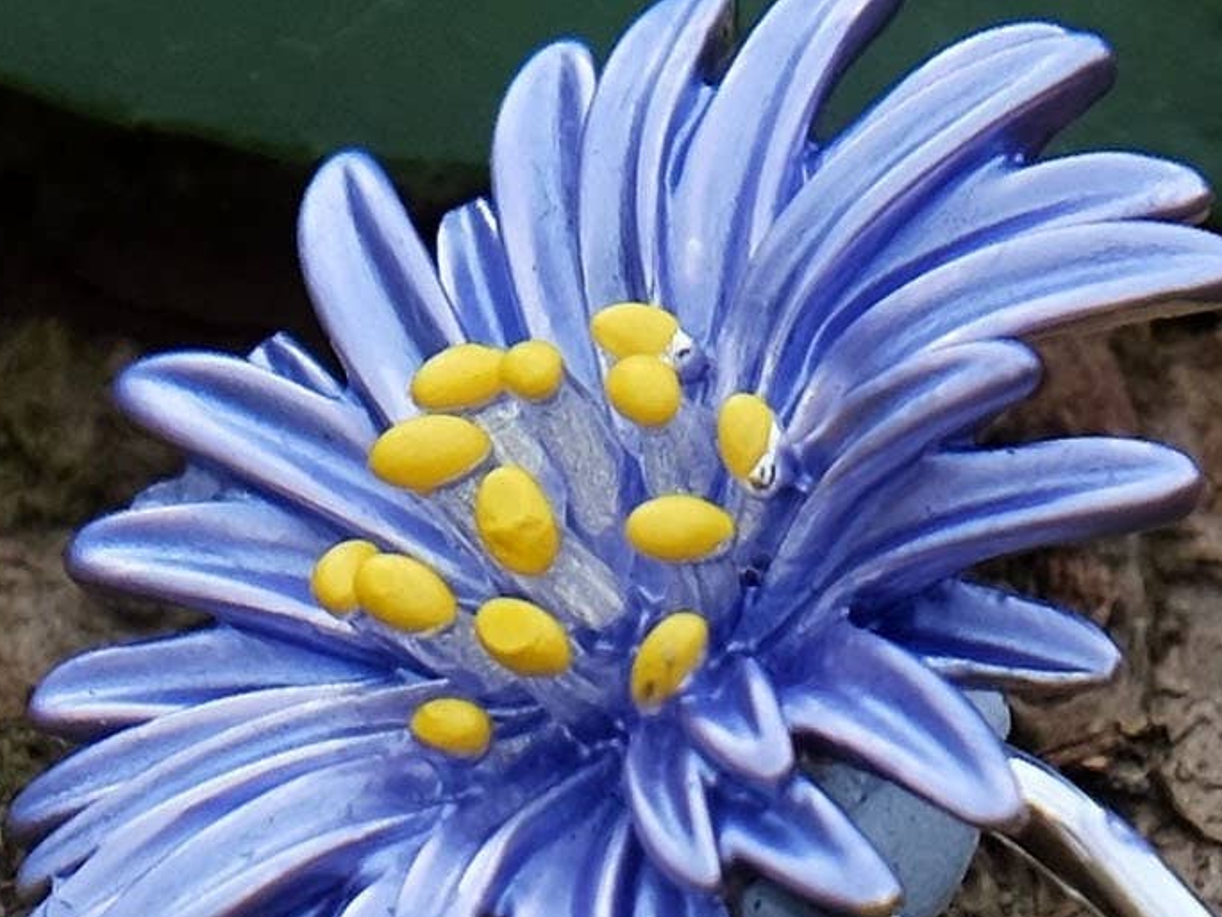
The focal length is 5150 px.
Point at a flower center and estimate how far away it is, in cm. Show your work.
Pixel: (567, 526)
Edges: (411, 731), (708, 351)
Apparent span = sqrt((708 - 411)^2 + (731 - 351)^2) = 482 px
Real span: about 1.1 cm
Depth = focal length * real span / apparent span = 5150 * 1.1 / 482 = 11.8 cm
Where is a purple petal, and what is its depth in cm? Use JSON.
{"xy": [1017, 306], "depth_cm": 11.4}
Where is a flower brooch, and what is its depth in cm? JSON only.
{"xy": [679, 626], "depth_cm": 11.3}
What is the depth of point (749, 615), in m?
0.117
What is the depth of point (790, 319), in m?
0.117
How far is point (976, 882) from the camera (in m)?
0.121
